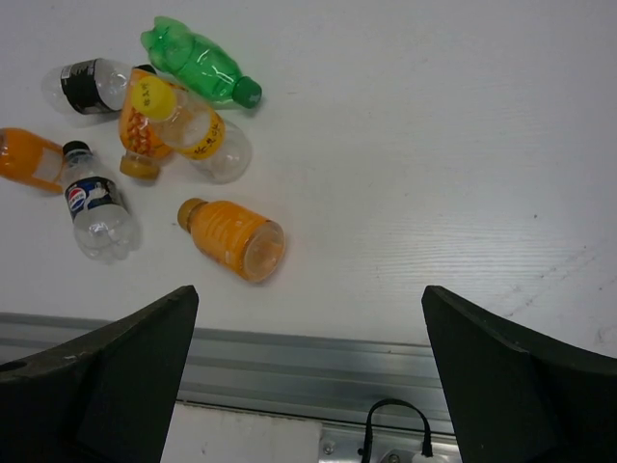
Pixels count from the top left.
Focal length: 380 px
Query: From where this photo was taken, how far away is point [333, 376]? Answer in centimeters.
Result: Roughly 37.4 centimeters from the viewpoint.
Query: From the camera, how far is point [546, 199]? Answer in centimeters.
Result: The camera is 35.0 centimeters from point [546, 199].
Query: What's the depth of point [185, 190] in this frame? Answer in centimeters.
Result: The camera is 45.2 centimeters from point [185, 190].
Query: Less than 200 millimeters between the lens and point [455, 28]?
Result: no
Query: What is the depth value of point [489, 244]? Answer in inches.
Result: 14.0 inches.
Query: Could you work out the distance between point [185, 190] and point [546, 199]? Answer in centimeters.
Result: Close to 38.4 centimeters.
